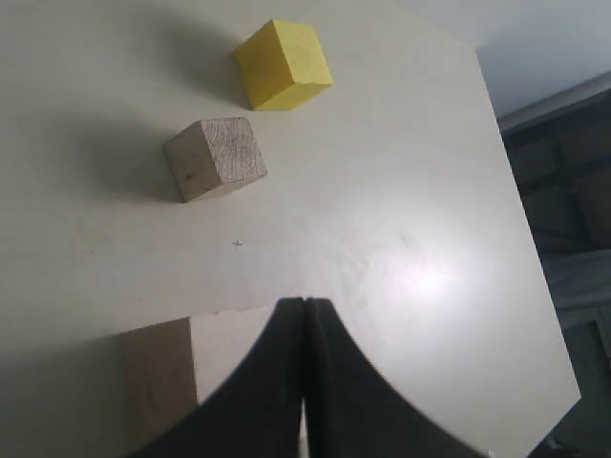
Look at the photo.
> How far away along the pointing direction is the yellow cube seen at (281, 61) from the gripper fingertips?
Roughly 32.6 centimeters ahead of the tips.
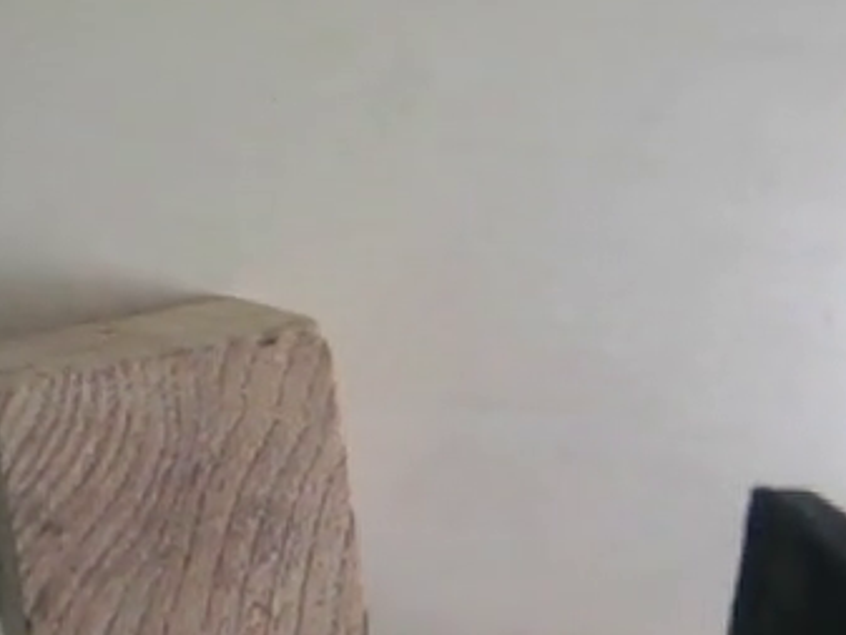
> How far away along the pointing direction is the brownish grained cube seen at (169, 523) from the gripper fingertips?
Roughly 4.7 centimeters ahead of the tips.
